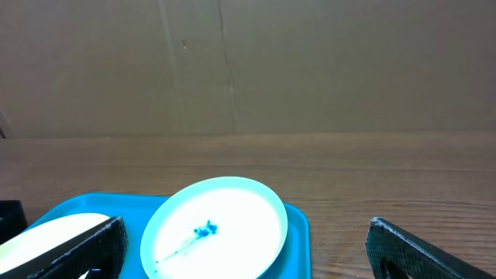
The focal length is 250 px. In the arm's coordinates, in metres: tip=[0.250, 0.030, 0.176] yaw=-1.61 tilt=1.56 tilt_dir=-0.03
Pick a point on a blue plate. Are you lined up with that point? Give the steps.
Blue plate: at (132, 206)
Spot straight below the gripper: below the picture
Offset right in the picture ≈ -0.213 m
Offset up in the picture ≈ 0.256 m
Picture right, in the arm's axes = (cos(yaw), sin(yaw)) = (cos(-1.61), sin(-1.61)) = (-0.039, -0.999)
Picture up, in the arm's axes = (-sin(yaw), cos(yaw)) = (0.999, -0.039)
Move = offset right × picture right + offset up × picture up = -0.213 × (-0.039, -0.999) + 0.256 × (0.999, -0.039) = (0.264, 0.203) m
New position = tip + move = (0.250, 0.030) + (0.264, 0.203) = (0.514, 0.233) m
Length of the move = √(0.264² + 0.203²) = 0.333 m
Lined up (within 0.02 m)? 0.333 ≥ 0.02, so no
